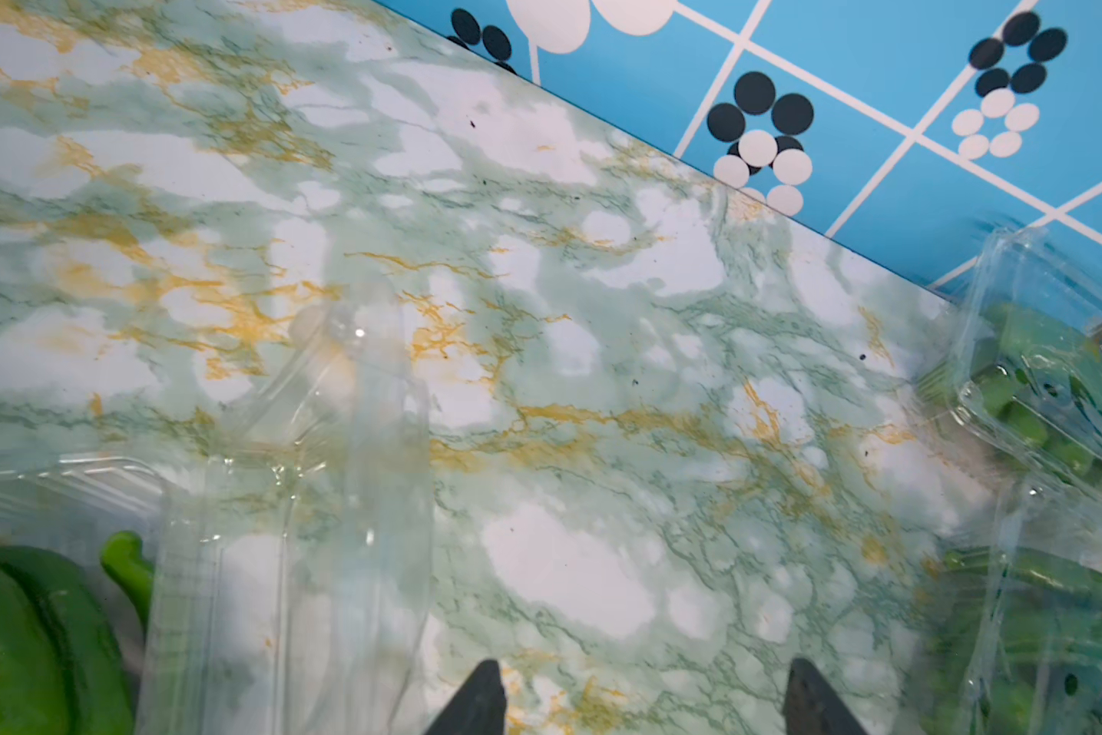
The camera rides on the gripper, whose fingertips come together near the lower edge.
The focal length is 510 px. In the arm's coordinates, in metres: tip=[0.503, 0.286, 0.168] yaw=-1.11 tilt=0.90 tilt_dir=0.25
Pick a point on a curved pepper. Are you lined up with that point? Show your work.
Curved pepper: pixel (14, 691)
Going straight down, the gripper lands at: (545, 657)
Gap right in the image ≈ -0.164 m
Gap up in the image ≈ -0.008 m
Image right, in the arm's axes = (cos(yaw), sin(yaw)) = (cos(-1.11), sin(-1.11)) = (0.445, -0.896)
Image up, in the arm's axes = (-sin(yaw), cos(yaw)) = (0.896, 0.445)
Move = gap right × image right + gap up × image up = -0.164 × (0.445, -0.896) + (-0.008) × (0.896, 0.445) = (-0.080, 0.143) m
New position = tip + move = (0.503, 0.286) + (-0.080, 0.143) = (0.423, 0.429) m
Length of the move = √((-0.080)² + 0.143²) = 0.164 m
Lined up (within 0.02 m)? 0.164 ≥ 0.02, so no
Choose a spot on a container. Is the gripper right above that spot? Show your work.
Container: pixel (1085, 726)
Going straight down, the gripper lands at: (545, 657)
Gap right in the image ≈ 0.234 m
Gap up in the image ≈ -0.025 m
Image right, in the arm's axes = (cos(yaw), sin(yaw)) = (cos(-1.11), sin(-1.11)) = (0.445, -0.896)
Image up, in the arm's axes = (-sin(yaw), cos(yaw)) = (0.896, 0.445)
Move = gap right × image right + gap up × image up = 0.234 × (0.445, -0.896) + (-0.025) × (0.896, 0.445) = (0.082, -0.221) m
New position = tip + move = (0.503, 0.286) + (0.082, -0.221) = (0.585, 0.065) m
Length of the move = √(0.082² + (-0.221)²) = 0.236 m
Lined up (within 0.02 m)? 0.236 ≥ 0.02, so no
